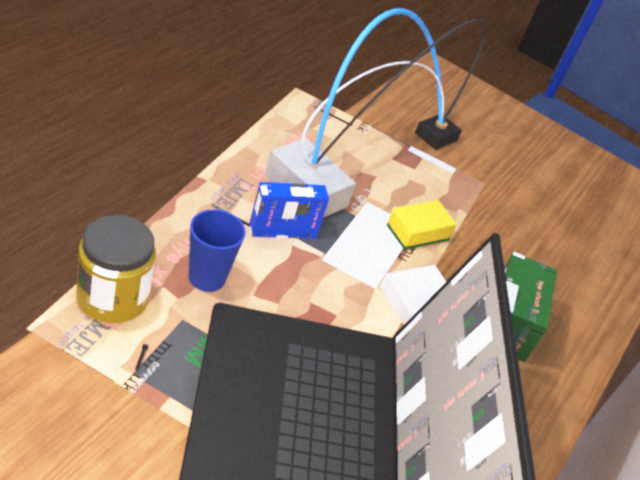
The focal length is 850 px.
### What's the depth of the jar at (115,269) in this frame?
Roughly 3.1 feet.

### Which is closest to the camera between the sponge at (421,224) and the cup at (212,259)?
The closer one is the cup.

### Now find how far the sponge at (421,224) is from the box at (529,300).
I get 0.7 feet.

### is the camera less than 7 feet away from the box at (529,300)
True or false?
True

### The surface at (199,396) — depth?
Around 3.2 feet.

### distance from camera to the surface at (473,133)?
The depth is 5.0 feet.

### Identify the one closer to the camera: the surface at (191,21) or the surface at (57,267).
It's the surface at (57,267).

